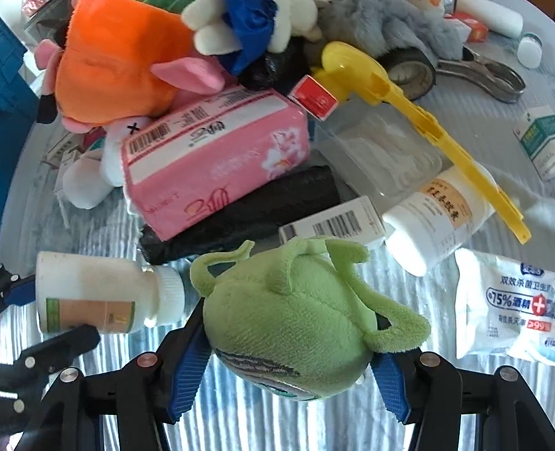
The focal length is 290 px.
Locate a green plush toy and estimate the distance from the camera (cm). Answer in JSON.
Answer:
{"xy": [295, 320], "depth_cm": 7.3}

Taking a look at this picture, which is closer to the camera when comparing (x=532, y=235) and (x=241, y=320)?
(x=241, y=320)

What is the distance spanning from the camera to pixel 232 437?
0.143 metres

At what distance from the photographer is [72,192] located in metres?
0.222

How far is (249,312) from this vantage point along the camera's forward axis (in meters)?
0.076

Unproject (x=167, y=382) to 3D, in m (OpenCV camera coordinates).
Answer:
(-0.029, 0.041, 0.062)

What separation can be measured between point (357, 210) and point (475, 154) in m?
0.109

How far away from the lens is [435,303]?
146 millimetres

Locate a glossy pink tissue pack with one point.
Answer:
[216,163]

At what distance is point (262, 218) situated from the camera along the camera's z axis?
170 mm

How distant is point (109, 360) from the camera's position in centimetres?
18.6

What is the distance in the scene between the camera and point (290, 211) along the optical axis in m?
0.170

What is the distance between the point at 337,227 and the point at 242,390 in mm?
118

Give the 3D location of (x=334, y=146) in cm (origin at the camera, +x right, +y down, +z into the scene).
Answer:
(4.5, -6.3, 21.6)

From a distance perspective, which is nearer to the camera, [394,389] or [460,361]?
[394,389]

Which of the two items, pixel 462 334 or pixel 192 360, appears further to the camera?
pixel 462 334

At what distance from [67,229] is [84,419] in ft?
0.950

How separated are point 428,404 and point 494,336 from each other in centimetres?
11.2

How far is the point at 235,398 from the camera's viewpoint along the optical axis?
155mm
